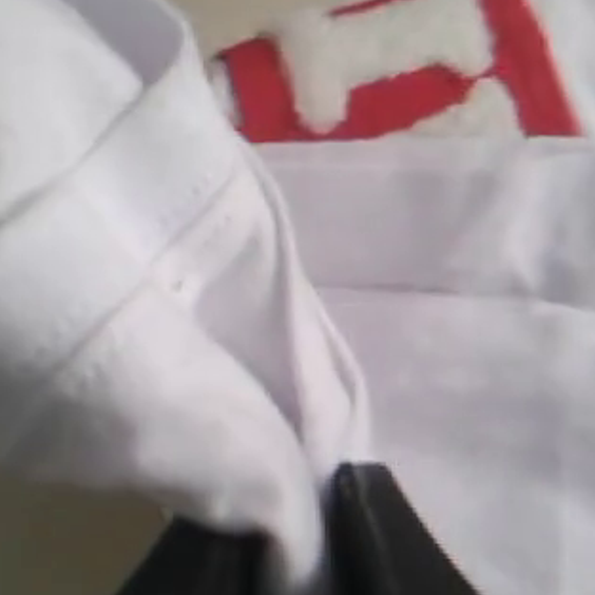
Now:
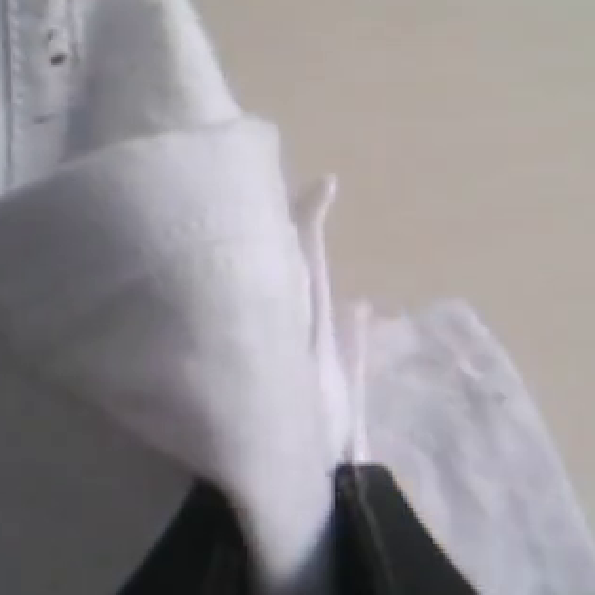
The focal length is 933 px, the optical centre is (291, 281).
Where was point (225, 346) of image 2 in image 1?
moved
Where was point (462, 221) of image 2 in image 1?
out of view
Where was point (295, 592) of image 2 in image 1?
moved
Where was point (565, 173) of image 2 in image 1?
out of view
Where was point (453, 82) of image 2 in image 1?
out of view
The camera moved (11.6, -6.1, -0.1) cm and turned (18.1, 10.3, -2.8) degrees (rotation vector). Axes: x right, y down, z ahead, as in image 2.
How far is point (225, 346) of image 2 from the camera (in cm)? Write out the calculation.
In image 1: it moved, so can't triangulate
Depth ≈ 10.8 cm
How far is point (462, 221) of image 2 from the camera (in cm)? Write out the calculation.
In image 1: out of view, so can't triangulate
Depth ≈ 38.6 cm
